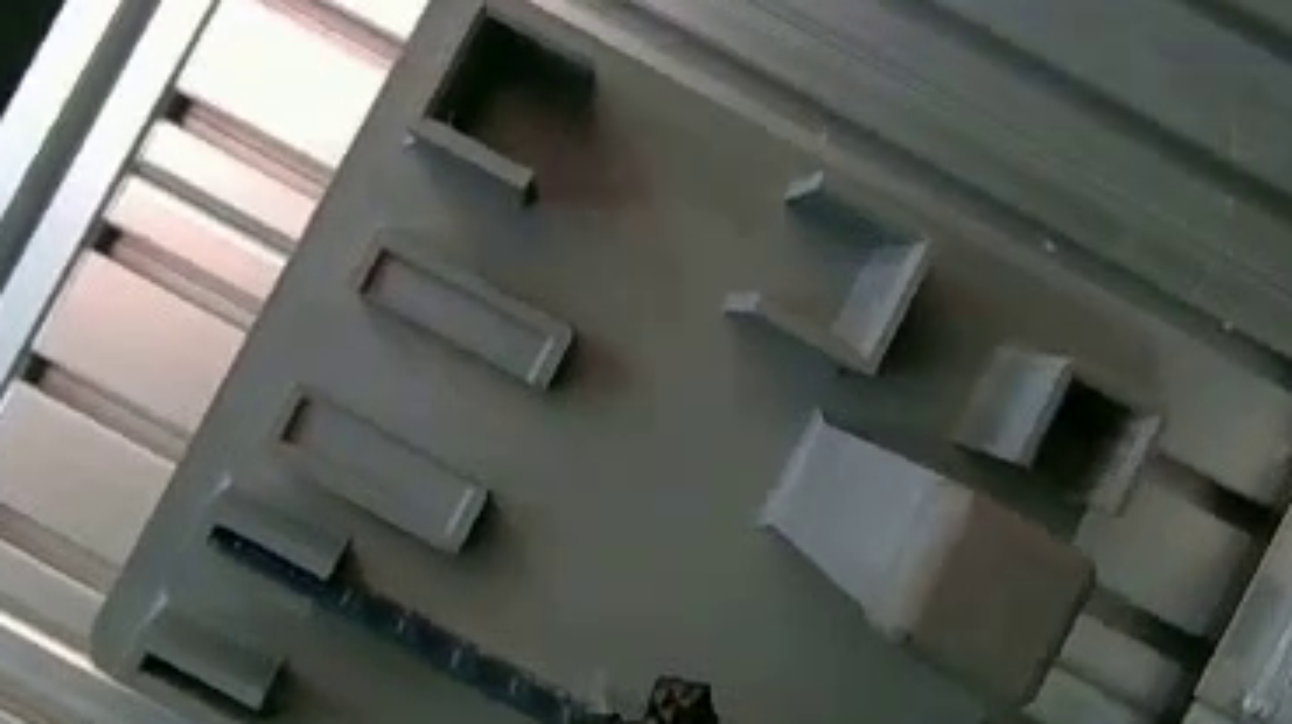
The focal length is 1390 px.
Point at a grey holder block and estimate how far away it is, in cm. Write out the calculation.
Position in the image: (943, 568)
Opposite edges: (880, 631), (962, 488)
Size in the image = √((962 − 880)² + (631 − 488)²) = 165 px
True size ≈ 2.7 cm
Depth = focal length × true size ÷ size in the image = 1390 × 2.7 ÷ 165 = 22.7 cm
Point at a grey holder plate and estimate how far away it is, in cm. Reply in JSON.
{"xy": [579, 295], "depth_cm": 36.6}
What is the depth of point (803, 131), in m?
0.375
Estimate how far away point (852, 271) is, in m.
0.365
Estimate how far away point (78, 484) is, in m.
0.369
